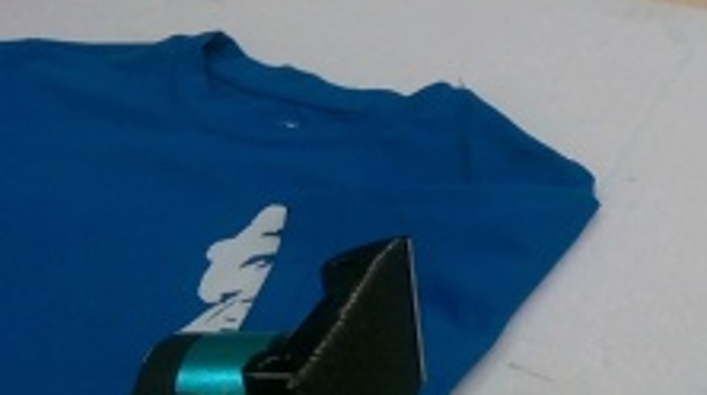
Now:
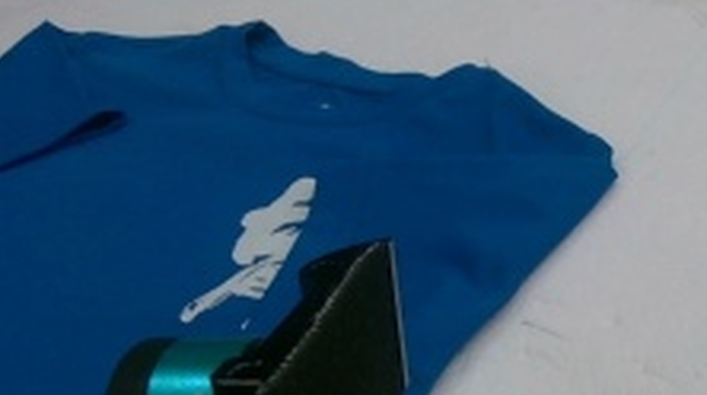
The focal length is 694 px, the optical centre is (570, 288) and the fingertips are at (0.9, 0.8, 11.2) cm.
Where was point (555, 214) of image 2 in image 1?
[538, 248]
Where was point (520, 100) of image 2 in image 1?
[497, 122]
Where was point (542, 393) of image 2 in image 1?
out of view
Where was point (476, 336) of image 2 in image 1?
[462, 381]
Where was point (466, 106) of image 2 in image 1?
[441, 128]
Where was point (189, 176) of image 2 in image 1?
[149, 201]
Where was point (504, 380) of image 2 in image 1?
out of view
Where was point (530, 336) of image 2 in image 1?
[517, 379]
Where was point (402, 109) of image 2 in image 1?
[374, 130]
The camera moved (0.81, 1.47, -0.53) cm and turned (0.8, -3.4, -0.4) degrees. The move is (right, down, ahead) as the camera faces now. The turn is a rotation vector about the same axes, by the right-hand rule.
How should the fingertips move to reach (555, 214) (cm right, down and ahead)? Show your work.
In image 1: (538, 248)
Lens distortion: small
With the camera's turn undone = (538, 248) rotated by (-0.8, 3.4, 0.4) degrees = (579, 258)
Disparity in y = 258 - 214 = 44 px
Pixels from centre = 258 - 288 = -30 px
Depth = (focal length * move down - pixels from centre * move ahead) / disparity = (694 * 1.47 - (-30) * (-0.53)) / 44 = (1020.18 - 15.9) / 44 = 1004.28 / 44 = 22.8 cm
Right of the camera = (x - centre x) * depth / focal length = (555 - 570) * 22.8 / 694 = -0.5 cm
Down from the camera = (y - centre y) * depth / focal length = (214 - 288) * 22.8 / 694 = -2.4 cm
Offset = (right, down, depth) - fingertips = (-0.5, -2.4, 22.8) - (0.9, 0.8, 11.2) = (-1.4, -3.2, 11.6) cm
Would the fingertips close on that exact spot? no
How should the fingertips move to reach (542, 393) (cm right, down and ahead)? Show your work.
In image 1: out of view, so can't triangulate
Estimated depth ~ 18.7 cm
Right of the camera = (x - centre x) * depth / focal length = (542 - 570) * 18.7 / 694 = -0.8 cm
Down from the camera = (y - centre y) * depth / focal length = (393 - 288) * 18.7 / 694 = 2.8 cm
Offset = (right, down, depth) - fingertips = (-0.8, 2.8, 18.7) - (0.9, 0.8, 11.2) = (-1.7, 2.0, 7.5) cm
Would the fingertips close on that exact spot? no
